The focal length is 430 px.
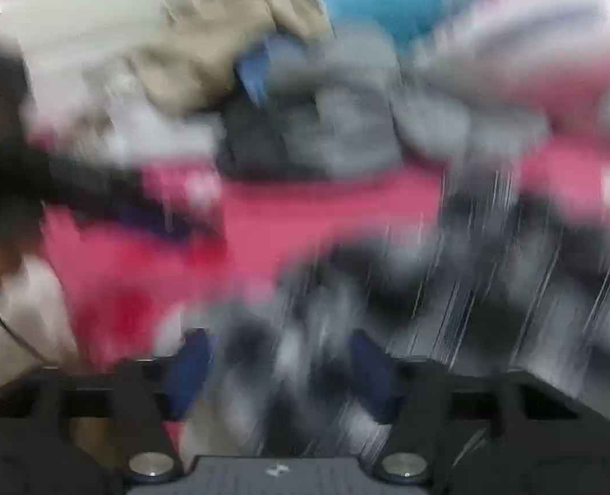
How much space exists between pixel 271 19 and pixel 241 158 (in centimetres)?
27.6

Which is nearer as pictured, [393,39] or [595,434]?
[595,434]

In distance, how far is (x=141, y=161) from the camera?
567 mm

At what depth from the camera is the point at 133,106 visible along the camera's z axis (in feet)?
1.934

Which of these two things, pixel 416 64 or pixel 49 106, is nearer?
pixel 416 64

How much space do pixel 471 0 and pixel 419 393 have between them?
78.2 cm

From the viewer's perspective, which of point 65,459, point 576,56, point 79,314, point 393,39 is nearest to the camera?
point 65,459

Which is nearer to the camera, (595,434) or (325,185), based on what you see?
(595,434)

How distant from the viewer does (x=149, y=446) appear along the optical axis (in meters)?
0.059

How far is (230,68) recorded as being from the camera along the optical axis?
0.590m

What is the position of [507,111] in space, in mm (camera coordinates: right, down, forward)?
(299, -197, 559)

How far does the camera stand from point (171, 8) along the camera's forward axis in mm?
1129

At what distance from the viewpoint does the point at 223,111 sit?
0.591 m

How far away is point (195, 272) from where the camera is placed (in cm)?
35.7

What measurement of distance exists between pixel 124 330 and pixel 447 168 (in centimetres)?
35.8

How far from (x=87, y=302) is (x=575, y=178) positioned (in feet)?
1.824

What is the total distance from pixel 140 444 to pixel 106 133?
25.30 inches

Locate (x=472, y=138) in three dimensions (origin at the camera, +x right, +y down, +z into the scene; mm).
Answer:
(185, -118, 438)

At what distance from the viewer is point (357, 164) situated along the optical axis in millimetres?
509

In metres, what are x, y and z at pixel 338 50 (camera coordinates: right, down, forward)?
(0.052, -0.285, 0.579)

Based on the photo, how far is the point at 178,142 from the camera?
57.5 centimetres

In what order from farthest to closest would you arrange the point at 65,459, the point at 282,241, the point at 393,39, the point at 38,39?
the point at 38,39 → the point at 393,39 → the point at 282,241 → the point at 65,459

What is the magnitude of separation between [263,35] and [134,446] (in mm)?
664
